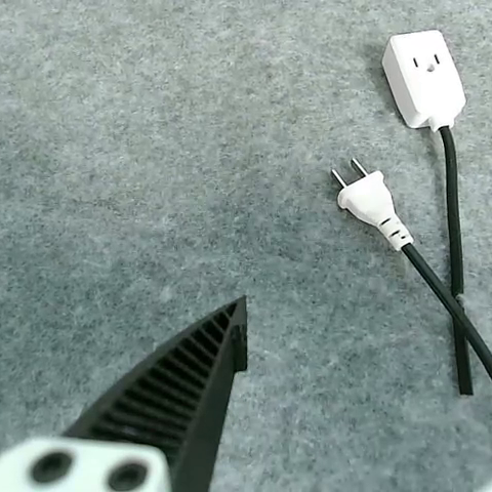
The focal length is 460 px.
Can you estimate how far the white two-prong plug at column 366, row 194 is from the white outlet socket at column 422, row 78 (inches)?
2.9 inches
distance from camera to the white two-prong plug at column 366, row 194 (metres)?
0.218 metres
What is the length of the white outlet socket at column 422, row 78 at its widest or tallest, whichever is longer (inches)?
2.1 inches
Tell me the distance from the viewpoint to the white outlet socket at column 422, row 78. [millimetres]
238 millimetres
